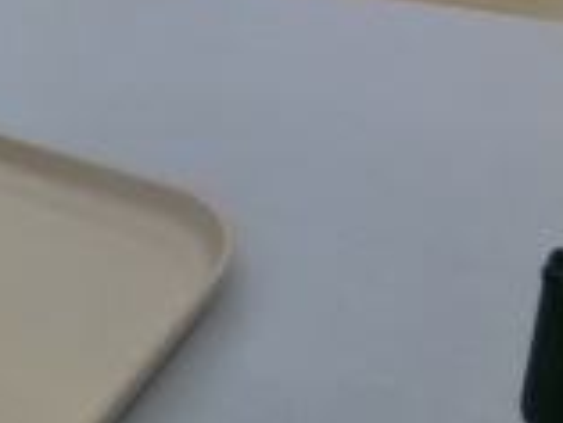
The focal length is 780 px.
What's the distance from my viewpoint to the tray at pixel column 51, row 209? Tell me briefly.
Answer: Maybe 26.0 cm.
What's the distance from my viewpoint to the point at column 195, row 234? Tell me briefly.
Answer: Maybe 25.1 cm.
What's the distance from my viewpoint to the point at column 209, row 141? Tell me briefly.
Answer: Maybe 31.1 cm.
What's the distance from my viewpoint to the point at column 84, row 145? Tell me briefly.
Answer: Maybe 30.3 cm.
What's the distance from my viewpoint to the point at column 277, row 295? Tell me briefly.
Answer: Maybe 23.9 cm.
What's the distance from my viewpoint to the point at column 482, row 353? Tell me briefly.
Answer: Maybe 22.6 cm.
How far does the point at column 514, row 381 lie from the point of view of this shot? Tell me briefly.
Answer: I'd say 21.9 cm.
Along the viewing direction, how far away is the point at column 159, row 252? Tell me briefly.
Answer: About 24.5 cm.
